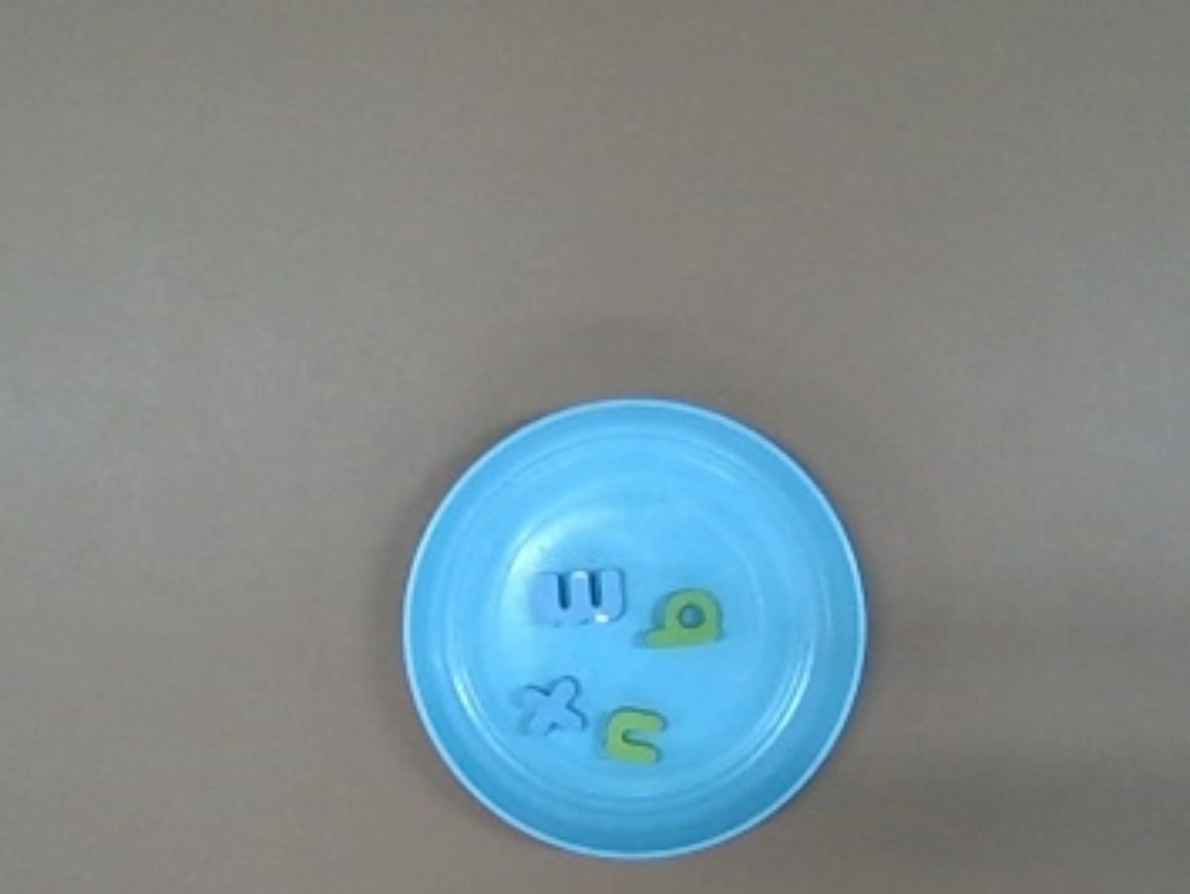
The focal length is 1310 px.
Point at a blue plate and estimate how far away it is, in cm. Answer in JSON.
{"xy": [637, 599], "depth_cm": 58.2}
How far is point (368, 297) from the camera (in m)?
0.574
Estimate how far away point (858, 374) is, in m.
0.583
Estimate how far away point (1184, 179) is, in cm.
58.0
